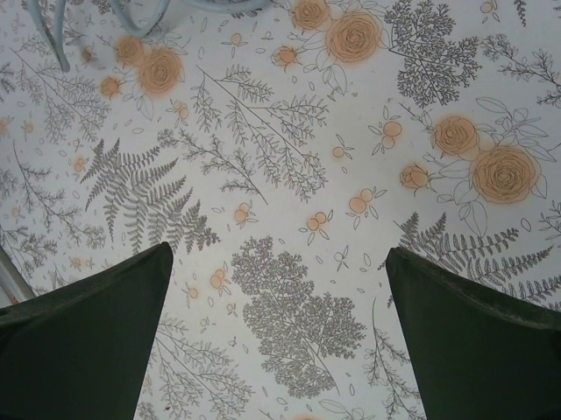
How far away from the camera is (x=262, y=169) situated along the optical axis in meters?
0.281

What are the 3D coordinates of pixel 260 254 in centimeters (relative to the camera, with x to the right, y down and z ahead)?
(-1.7, 3.7, 28.0)

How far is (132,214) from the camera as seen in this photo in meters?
0.317

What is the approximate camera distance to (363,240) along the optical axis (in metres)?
0.257

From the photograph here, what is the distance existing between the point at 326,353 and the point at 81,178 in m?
0.280

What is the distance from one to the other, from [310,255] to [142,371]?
0.545 ft

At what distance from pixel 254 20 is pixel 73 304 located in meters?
0.275

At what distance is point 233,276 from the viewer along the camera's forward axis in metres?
0.286

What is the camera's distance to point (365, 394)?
25.4 cm

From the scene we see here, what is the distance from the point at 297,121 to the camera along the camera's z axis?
27.4 cm

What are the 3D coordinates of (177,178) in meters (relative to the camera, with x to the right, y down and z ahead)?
(-0.092, -0.027, 0.304)

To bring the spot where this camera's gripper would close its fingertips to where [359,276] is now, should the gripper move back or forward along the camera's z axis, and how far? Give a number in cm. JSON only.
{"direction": "forward", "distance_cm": 10.8}

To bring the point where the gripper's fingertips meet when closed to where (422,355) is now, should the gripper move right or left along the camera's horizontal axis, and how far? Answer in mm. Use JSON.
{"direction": "right", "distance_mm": 47}

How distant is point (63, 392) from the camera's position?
0.254 feet

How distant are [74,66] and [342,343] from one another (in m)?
0.361

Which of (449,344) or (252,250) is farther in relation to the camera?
(252,250)

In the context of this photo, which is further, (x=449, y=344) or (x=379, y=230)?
(x=379, y=230)

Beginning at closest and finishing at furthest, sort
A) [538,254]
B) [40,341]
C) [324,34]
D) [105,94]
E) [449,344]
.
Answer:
[40,341], [449,344], [538,254], [324,34], [105,94]

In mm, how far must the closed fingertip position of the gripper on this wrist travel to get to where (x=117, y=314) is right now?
68

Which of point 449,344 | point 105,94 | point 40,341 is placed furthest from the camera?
point 105,94

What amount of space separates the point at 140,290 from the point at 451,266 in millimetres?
207

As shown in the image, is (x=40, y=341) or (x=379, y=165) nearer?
(x=40, y=341)

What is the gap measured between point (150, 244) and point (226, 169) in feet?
0.327

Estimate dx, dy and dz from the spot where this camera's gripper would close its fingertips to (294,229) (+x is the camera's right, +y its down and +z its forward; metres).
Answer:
(0.011, -0.002, 0.123)

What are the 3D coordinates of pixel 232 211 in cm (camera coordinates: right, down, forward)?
(-4.1, 0.2, 28.8)

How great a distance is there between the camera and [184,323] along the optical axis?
11.76 inches

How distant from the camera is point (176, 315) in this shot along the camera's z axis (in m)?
0.301
